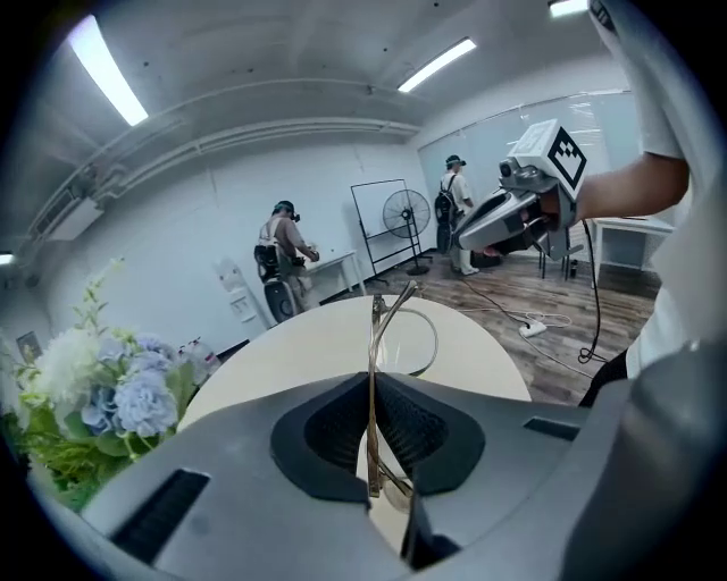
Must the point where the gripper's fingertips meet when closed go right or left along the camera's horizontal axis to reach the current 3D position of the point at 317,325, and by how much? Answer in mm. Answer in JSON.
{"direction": "left", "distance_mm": 208}

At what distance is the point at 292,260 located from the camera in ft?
5.234

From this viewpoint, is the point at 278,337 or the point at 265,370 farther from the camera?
the point at 278,337

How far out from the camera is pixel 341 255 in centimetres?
229.0

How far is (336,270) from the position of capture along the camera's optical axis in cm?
283.7

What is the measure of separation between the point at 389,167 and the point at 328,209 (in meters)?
1.640

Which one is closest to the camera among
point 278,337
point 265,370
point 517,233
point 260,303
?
point 517,233

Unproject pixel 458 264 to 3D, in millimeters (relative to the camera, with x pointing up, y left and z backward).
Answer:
(364, -1328, -2300)

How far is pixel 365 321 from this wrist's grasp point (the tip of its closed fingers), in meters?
0.492

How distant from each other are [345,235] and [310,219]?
0.636 meters

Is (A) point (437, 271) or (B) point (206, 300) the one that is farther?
(A) point (437, 271)

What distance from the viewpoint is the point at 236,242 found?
1.952 metres

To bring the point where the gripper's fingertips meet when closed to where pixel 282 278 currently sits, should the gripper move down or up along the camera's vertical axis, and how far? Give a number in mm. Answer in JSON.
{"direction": "up", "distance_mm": 161}

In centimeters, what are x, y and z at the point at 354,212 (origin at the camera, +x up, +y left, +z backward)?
(134.5, 20.0, -282.6)

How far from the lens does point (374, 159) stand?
2813mm

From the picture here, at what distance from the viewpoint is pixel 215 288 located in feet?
6.131

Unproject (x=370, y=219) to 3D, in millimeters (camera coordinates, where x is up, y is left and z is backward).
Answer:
(1168, -72, -2715)

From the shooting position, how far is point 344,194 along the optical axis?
2.665 meters

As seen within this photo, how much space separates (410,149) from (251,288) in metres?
4.074

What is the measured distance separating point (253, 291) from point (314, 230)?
1260 mm

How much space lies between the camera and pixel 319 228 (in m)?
2.550

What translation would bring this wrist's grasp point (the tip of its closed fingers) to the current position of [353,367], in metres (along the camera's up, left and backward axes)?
(-0.143, 0.040, -0.303)

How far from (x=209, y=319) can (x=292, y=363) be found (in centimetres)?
237.8

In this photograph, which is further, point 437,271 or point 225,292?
point 437,271

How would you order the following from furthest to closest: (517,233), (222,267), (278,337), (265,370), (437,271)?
(437,271) > (222,267) > (278,337) > (265,370) > (517,233)

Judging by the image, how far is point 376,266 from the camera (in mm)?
3214

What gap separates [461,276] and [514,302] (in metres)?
0.953
